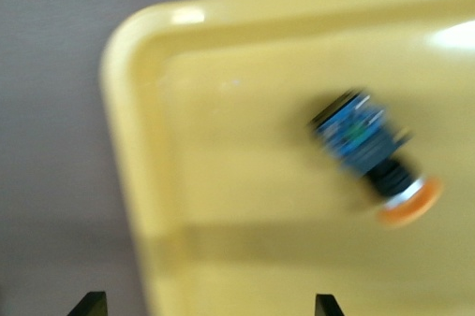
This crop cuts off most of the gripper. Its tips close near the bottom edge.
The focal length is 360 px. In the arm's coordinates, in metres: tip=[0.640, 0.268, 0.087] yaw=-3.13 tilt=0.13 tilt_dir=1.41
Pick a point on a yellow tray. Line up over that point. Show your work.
Yellow tray: pixel (244, 254)
Spot straight below the gripper: (224, 226)
Offset right in the picture ≈ 0.014 m
Offset up in the picture ≈ -0.022 m
Picture right, in the arm's axes = (cos(yaw), sin(yaw)) = (cos(-3.13), sin(-3.13)) = (-1.000, -0.012)
Picture up, in the arm's axes = (-sin(yaw), cos(yaw)) = (0.012, -1.000)
Move = offset right × picture right + offset up × picture up = 0.014 × (-1.000, -0.012) + (-0.022) × (0.012, -1.000) = (-0.014, 0.022) m
Goal = tip + move = (0.640, 0.268) + (-0.014, 0.022) = (0.626, 0.290) m
Distance to move = √((-0.014)² + 0.022²) = 0.026 m
Lined up before the move (within 0.02 m)? 0.026 ≥ 0.02, so no
